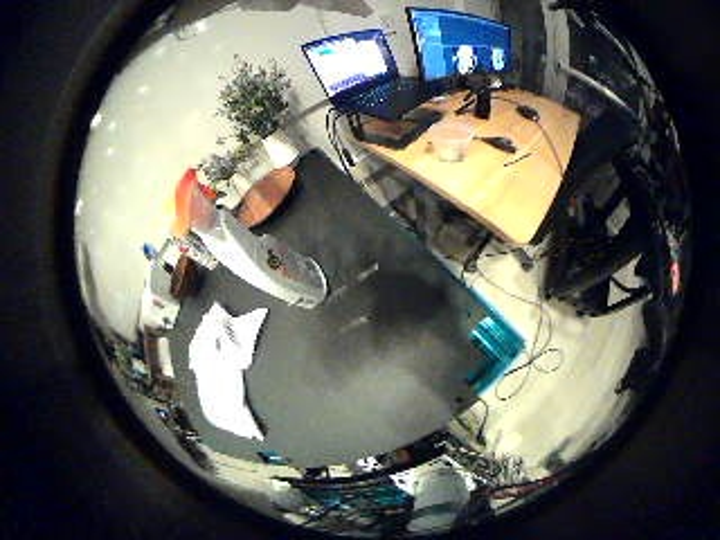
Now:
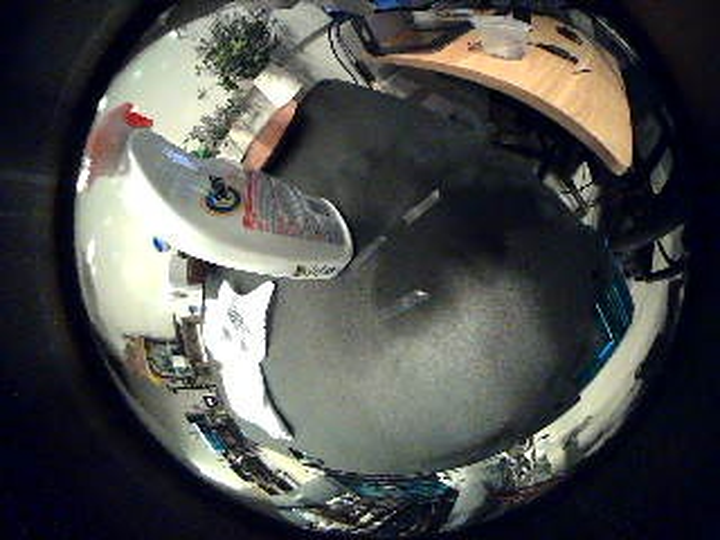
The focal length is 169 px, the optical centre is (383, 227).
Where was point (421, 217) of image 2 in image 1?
[368, 279]
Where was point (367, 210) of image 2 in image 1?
[337, 267]
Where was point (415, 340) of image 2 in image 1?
[359, 346]
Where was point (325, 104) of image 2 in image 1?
[314, 177]
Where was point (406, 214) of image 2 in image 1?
[359, 276]
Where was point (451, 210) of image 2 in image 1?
[383, 275]
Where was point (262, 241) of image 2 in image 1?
[289, 284]
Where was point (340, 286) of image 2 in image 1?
[315, 314]
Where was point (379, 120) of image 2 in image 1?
[351, 208]
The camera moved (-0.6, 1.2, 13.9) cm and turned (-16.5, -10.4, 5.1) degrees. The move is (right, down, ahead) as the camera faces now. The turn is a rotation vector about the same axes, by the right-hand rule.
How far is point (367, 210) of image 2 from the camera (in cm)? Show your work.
In image 1: (337, 267)
Lens distortion: small
Without the rotation = (337, 267) rotated by (16.5, 10.4, -5.1) degrees = (371, 219)
Parallax in y = 219 - 210 = 9 px, too small to triangulate
Estimated depth ~ 18.9 cm
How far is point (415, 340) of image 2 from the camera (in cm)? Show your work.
In image 1: (359, 346)
Lens distortion: too large to triangulate
Estimated depth ~ 13.0 cm
